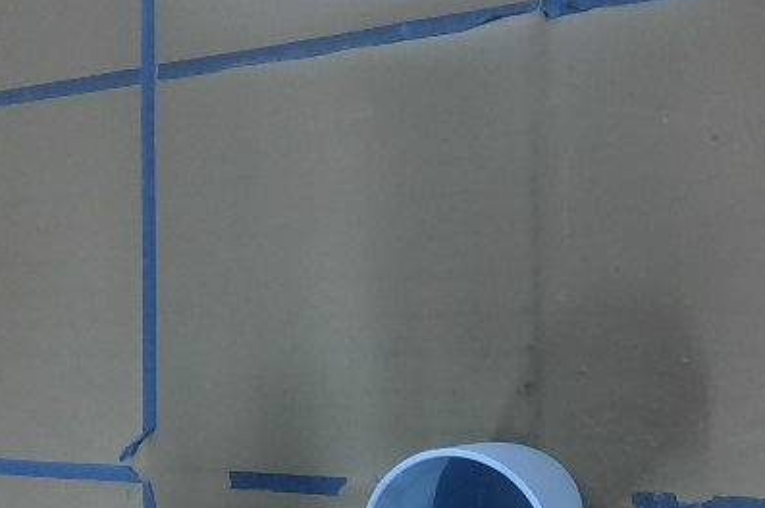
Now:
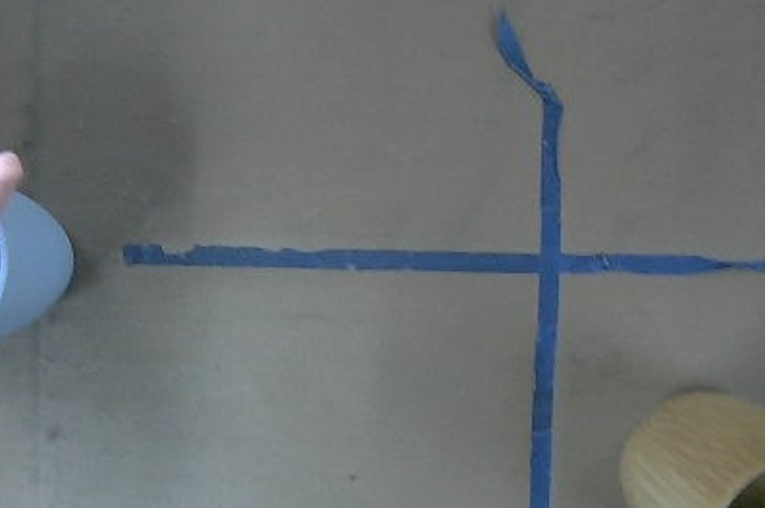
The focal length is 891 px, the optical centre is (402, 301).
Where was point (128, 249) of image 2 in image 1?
[638, 497]
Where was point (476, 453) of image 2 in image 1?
out of view
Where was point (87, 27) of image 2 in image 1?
[588, 268]
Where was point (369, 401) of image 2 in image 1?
out of view
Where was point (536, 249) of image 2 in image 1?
out of view
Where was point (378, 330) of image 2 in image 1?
out of view
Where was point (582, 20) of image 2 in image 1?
out of view
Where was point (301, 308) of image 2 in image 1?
out of view
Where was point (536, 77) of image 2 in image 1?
out of view
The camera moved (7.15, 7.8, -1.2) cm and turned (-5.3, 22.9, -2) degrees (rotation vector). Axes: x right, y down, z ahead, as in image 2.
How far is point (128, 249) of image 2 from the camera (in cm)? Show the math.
In image 1: (638, 497)
Lens distortion: small
With the camera's turn undone = (638, 497) rotated by (5.3, -22.9, 2) degrees = (269, 409)
Parallax in y = 409 - 249 = 160 px
Pixels from centre = 409 - 301 = 108 px
Depth = (focal length * move down - pixels from centre * move ahead) / parallax = (891 * 7.8 - 108 * (-1.2)) / 160 = (6949.8 - (-129.6)) / 160 = 7079.4 / 160 = 44.2 cm
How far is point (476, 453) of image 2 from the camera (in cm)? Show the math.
In image 1: out of view, so can't triangulate
Estimated depth: about 44.1 cm
